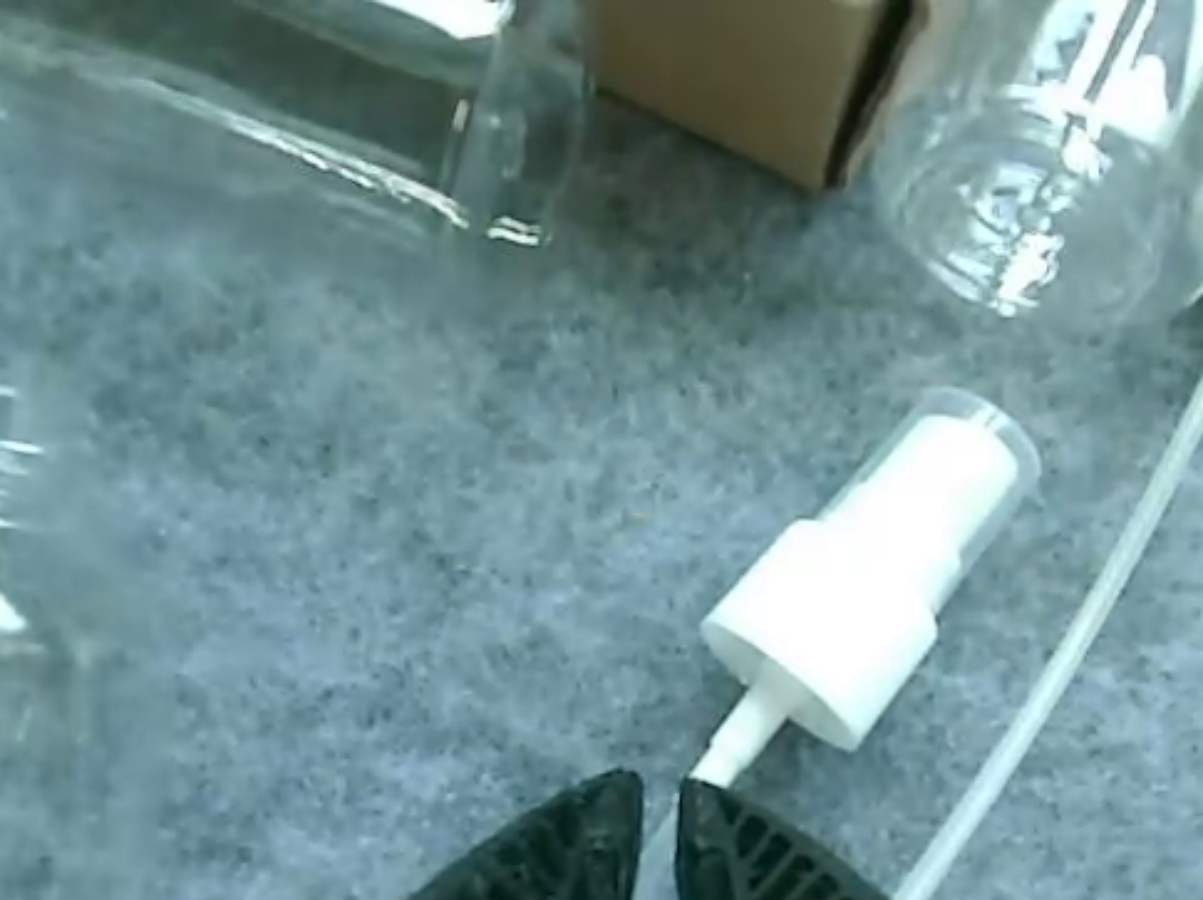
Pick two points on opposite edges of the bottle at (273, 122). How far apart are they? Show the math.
Real span ≈ 7.0 cm
Endpoints: (45, 122), (581, 122)
Span in pixels = 581 - 45 = 536 px
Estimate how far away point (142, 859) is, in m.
0.131
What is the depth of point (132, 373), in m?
0.140
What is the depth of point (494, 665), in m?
0.137
